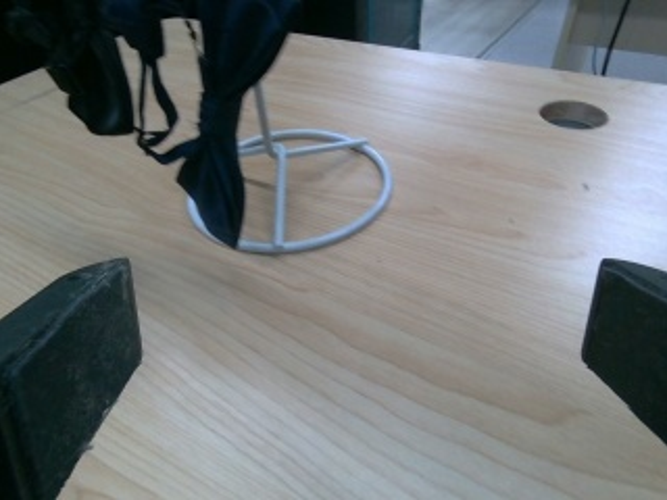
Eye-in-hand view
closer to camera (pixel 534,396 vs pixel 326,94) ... pixel 534,396
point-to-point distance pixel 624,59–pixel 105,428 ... 87.6 in
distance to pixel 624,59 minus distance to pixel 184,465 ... 64.7 in
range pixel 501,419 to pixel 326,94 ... 12.5 in
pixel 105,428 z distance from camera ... 7.5 in
